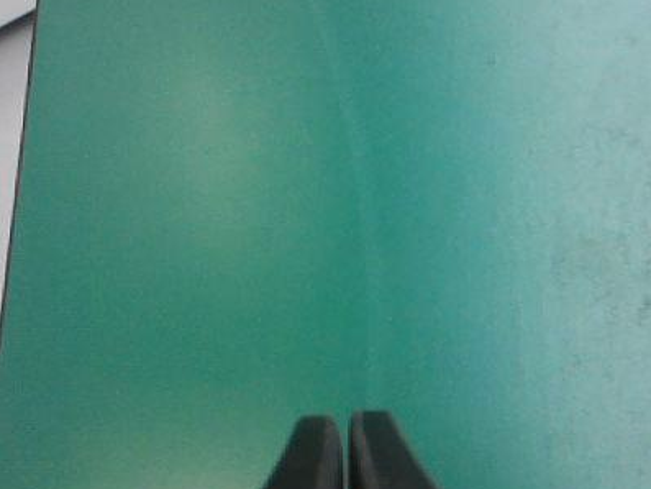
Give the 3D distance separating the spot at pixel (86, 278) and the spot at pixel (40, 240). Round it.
Roughly 3 cm.
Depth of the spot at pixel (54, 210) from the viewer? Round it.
The spot at pixel (54, 210) sits about 41 cm away.
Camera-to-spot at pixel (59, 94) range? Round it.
The spot at pixel (59, 94) sits about 42 cm away.
